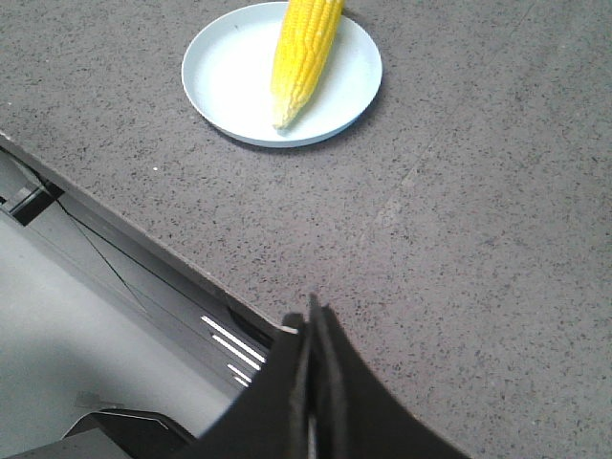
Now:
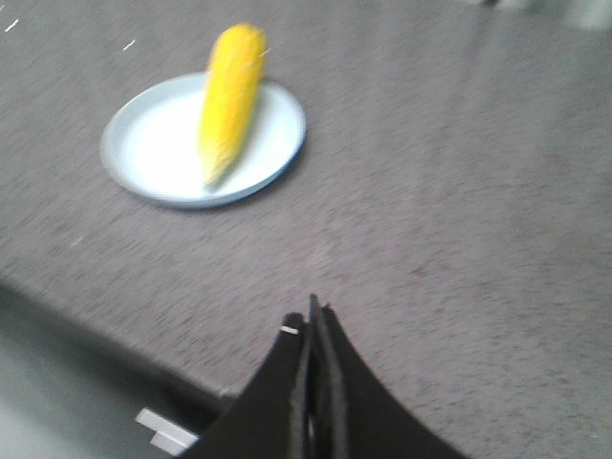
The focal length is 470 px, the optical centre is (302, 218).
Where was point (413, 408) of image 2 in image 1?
[469, 377]
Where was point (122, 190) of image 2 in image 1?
[198, 121]
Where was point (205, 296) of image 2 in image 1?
[274, 240]
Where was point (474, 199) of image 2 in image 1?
[560, 170]
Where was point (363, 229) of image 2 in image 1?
[438, 190]
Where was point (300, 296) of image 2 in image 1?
[367, 252]
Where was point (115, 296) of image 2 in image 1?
[189, 229]
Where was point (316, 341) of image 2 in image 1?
on the gripper
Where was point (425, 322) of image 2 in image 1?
[491, 294]
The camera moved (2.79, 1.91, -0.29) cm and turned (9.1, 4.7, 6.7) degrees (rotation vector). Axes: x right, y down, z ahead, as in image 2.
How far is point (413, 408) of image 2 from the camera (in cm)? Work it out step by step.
Same point in image 1: (469, 377)
Lens distortion: small
Corrected for the turn = (469, 377) rotated by (-9.1, -4.7, -6.7) degrees = (458, 440)
Shift in x = 458 - 413 = 45 px
Pixels from centre = 458 - 302 = 156 px
Depth = (focal length × move right - pixels from centre × move ahead) / shift = (470 × 2.79 - 156 × (-0.29)) / 45 = (1311.3 - (-45.24)) / 45 = 1356.54 / 45 = 30.1 cm
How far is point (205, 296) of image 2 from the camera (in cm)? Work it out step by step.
Same point in image 1: (274, 240)
Lens distortion: small
Corrected for the turn = (274, 240) rotated by (-9.1, -4.7, -6.7) degrees = (241, 322)
Shift in x = 241 - 205 = 36 px
Pixels from centre = 241 - 302 = -61 px
Depth = (focal length × move right - pixels from centre × move ahead) / shift = (470 × 2.79 - (-61) × (-0.29)) / 36 = (1311.3 - 17.69) / 36 = 1293.61 / 36 = 35.9 cm
